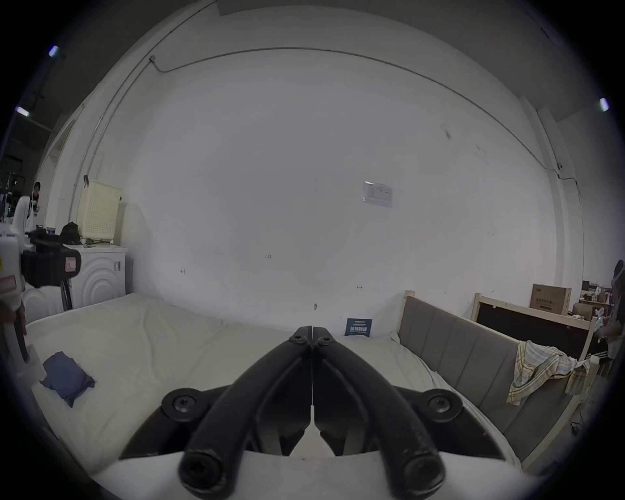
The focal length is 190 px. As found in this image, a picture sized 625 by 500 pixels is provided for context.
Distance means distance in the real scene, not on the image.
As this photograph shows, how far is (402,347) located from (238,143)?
176.4 centimetres

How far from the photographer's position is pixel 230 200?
3.790ft

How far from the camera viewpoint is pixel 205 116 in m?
1.15

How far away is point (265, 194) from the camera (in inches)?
45.79

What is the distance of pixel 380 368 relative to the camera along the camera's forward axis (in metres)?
0.72

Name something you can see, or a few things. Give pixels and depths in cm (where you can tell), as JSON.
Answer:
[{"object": "crumpled dark-blue short-sleeved shirt", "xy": [65, 376]}, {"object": "cream bedsheet", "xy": [209, 341], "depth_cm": 75.6}]

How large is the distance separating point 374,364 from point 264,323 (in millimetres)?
731

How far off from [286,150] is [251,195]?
1.317 ft

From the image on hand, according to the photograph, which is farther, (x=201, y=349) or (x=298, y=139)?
(x=298, y=139)

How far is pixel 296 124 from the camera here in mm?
1170

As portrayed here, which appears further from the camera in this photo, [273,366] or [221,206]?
[221,206]

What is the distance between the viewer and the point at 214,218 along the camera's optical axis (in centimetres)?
115.0

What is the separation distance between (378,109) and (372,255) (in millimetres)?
1213

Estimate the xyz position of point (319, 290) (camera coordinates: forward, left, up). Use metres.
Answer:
(1.163, -0.047, -0.259)

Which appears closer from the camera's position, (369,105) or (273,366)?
(273,366)

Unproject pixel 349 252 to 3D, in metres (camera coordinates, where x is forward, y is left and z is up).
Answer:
(1.175, -0.238, -0.013)

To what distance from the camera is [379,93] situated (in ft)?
3.89

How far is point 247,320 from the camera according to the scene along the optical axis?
113.8cm
